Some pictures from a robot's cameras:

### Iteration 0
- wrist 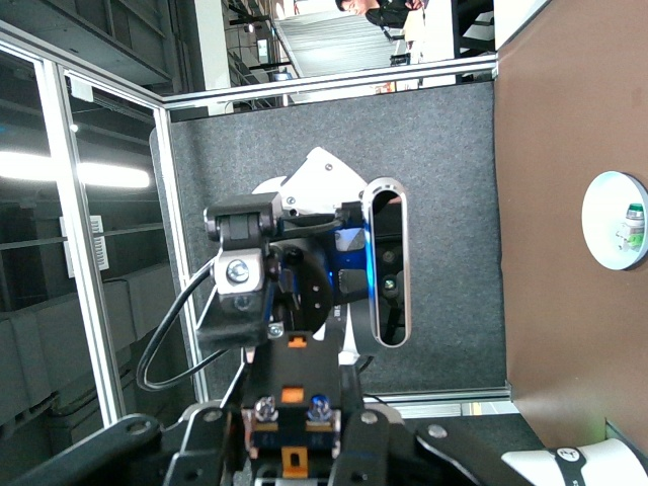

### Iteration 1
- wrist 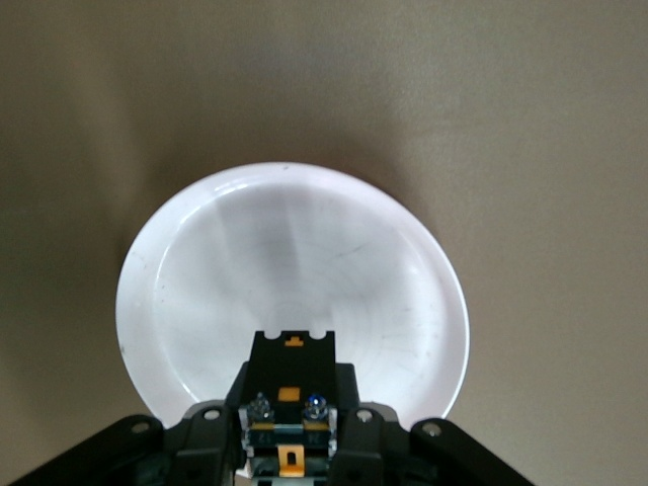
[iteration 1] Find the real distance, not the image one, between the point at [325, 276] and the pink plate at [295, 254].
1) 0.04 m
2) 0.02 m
2) 0.02 m
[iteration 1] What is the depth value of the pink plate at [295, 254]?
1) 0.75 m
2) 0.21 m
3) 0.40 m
2) 0.21 m
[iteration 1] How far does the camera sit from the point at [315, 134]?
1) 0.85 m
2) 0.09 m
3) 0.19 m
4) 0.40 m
3) 0.19 m
